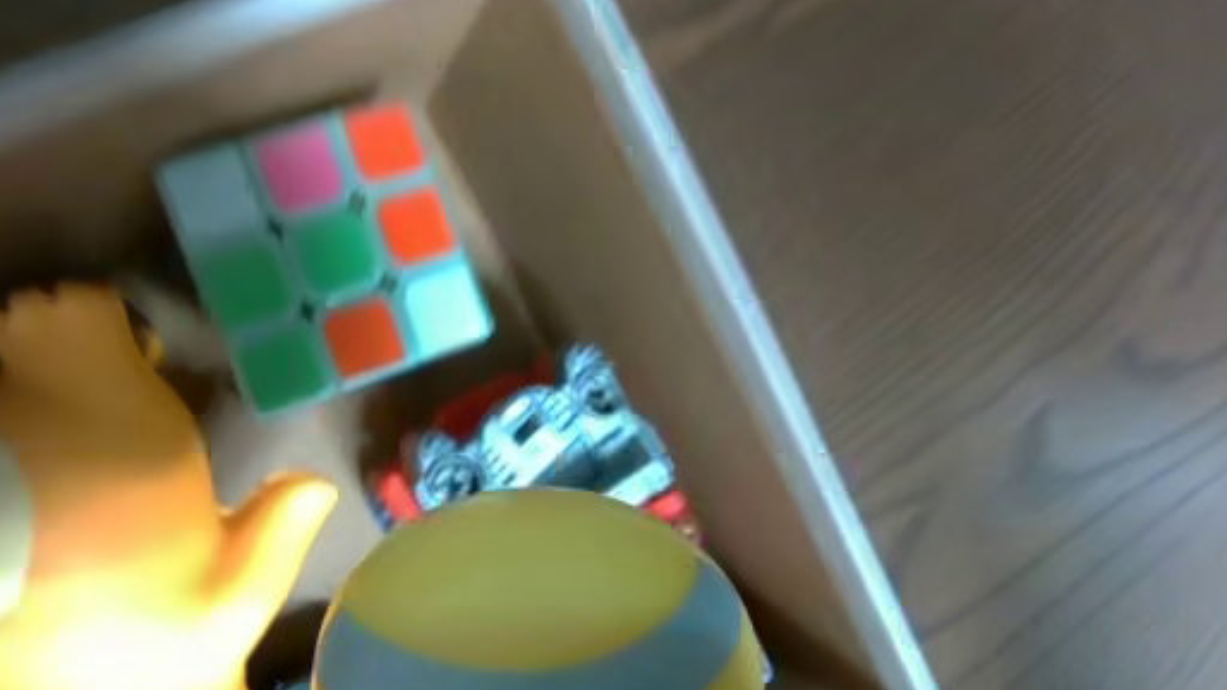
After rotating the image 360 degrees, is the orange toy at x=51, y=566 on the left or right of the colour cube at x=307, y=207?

left

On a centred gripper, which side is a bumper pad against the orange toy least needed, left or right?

right

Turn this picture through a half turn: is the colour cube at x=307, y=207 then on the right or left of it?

right

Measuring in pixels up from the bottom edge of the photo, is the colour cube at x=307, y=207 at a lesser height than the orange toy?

no

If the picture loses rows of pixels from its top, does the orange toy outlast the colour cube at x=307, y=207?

yes

